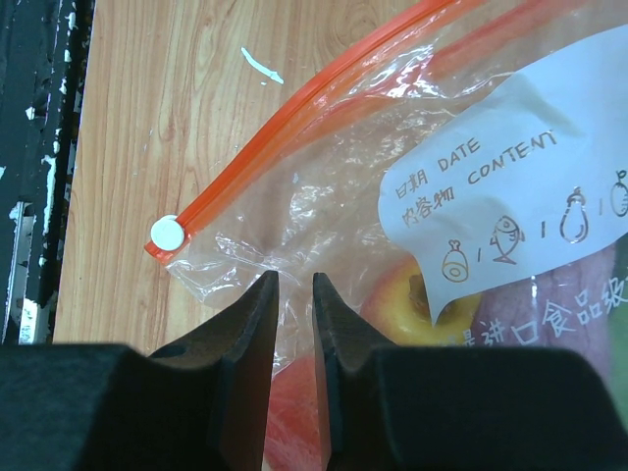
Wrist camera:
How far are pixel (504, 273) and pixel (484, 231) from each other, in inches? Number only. 0.5
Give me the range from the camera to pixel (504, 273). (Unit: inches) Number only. 4.0
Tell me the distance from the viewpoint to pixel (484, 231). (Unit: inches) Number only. 4.1
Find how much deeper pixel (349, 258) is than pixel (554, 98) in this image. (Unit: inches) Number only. 4.6
